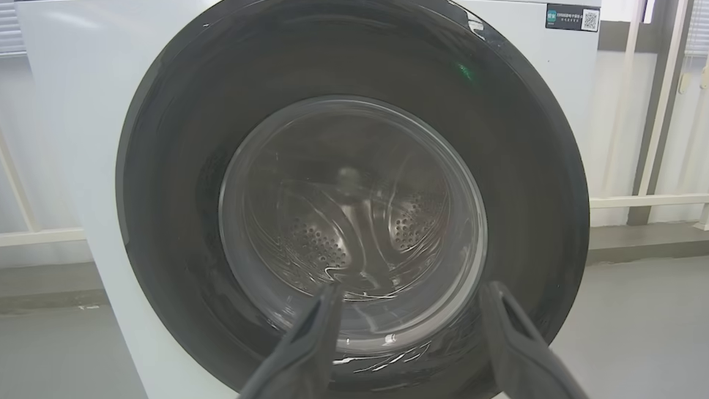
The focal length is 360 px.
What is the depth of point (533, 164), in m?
0.342
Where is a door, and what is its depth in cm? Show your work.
Position in the image: (529, 198)
Opposite edges: (117, 210), (587, 199)
Size in the image = √((587 − 117)² + (210 − 199)²) = 470 px
Actual size ≈ 46.1 cm
Distance = focal length × actual size / size in the image = 360 × 46.1 / 470 = 35.3 cm
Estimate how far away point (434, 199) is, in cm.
44.8
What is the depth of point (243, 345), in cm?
42.9
